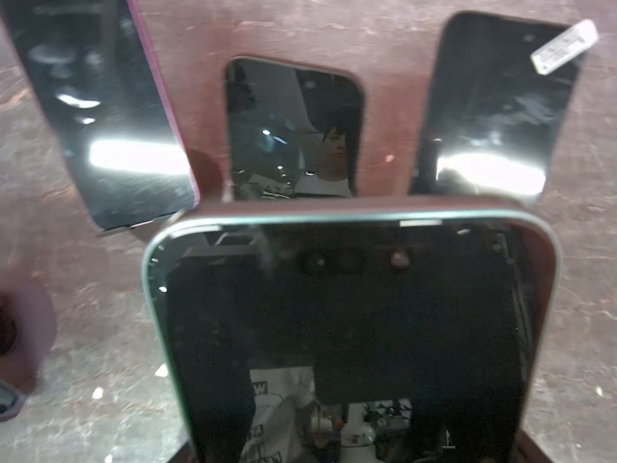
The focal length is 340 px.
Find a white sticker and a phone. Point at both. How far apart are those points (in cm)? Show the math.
White sticker: pixel (580, 36), depth ~ 16.1 cm
Phone: pixel (77, 39), depth ~ 19.2 cm
Gap across the image ~ 26.6 cm
Depth gap = 19.2 - 16.1 = 3.1 cm
Straight-line distance = sqrt(gap across the image**2 + depth gap**2) = sqrt(26.6**2 + 3.1**2) = 26.8 cm
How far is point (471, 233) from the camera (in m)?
0.056
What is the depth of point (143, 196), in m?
0.221
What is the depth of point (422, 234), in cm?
5.6
